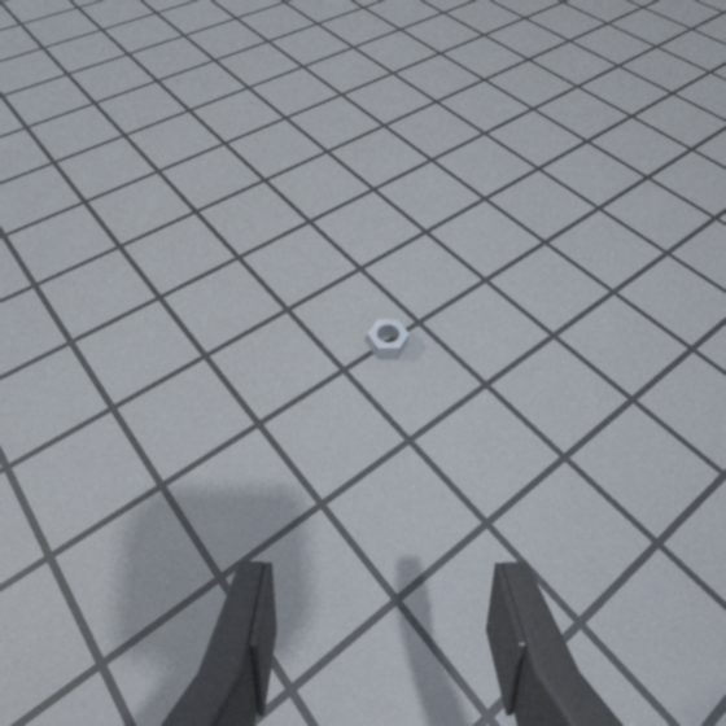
Ranking the nut seen at (388,348) and pixel (695,708) by depth, the farther comes out as the nut seen at (388,348).
The direct distance between pixel (284,82) and the nut seen at (388,348) works out to 7.6 in.
Looking through the camera, pixel (106,621) is about 6.3 in away.
Going straight from pixel (615,450) to pixel (65,253) covers 8.8 in.
From the viewpoint of this photo, pixel (591,494) is 7.2 in away.
